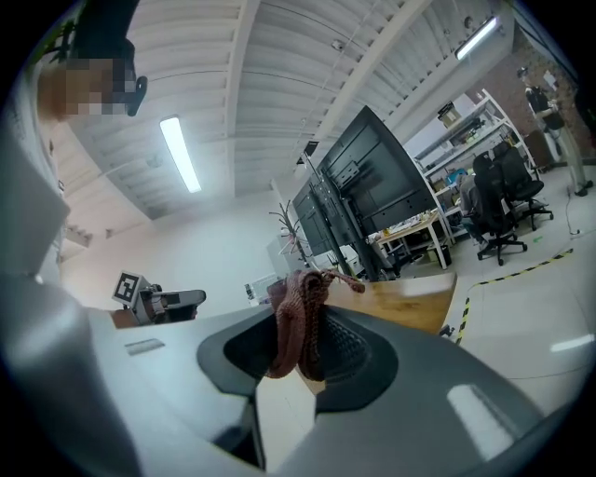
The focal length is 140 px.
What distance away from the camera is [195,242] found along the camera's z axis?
2163 millimetres

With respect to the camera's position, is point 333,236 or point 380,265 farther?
point 380,265

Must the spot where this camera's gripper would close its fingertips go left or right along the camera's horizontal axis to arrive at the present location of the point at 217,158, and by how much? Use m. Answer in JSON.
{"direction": "left", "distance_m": 1.285}

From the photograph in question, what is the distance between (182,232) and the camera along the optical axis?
2120mm

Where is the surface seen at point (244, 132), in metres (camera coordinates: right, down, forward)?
(-0.787, -1.480, 1.639)

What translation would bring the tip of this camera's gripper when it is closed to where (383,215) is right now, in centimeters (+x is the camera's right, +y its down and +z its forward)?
(48.1, -17.8, 62.5)

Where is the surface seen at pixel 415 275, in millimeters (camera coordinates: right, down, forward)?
(1831, 599, 1823)

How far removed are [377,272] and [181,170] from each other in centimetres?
220.6

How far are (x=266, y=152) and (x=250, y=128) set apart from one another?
611mm

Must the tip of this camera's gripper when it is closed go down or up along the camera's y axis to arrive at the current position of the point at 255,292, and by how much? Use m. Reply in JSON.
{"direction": "down", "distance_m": 0.554}

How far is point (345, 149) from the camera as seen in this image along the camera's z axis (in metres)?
0.823

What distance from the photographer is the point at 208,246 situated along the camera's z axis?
2240 mm

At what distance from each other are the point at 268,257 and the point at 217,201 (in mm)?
1539

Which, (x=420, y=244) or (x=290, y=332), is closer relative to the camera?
(x=290, y=332)

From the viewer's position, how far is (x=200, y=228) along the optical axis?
89.39 inches

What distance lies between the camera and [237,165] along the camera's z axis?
2176 millimetres

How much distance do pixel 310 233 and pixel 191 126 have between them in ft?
6.364

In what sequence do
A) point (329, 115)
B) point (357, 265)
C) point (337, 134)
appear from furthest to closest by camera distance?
point (357, 265), point (337, 134), point (329, 115)

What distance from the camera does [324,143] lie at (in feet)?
7.825

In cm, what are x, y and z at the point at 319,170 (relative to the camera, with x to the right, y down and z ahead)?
(15.8, -54.4, 106.2)

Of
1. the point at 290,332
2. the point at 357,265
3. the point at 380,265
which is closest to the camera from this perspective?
the point at 290,332

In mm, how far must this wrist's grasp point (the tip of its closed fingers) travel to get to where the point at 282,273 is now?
2207

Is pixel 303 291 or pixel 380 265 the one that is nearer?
pixel 303 291

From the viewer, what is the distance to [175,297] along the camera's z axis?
7.96 inches

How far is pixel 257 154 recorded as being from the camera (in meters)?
2.150

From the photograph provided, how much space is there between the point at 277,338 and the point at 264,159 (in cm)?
281.4

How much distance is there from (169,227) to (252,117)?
232.6 centimetres
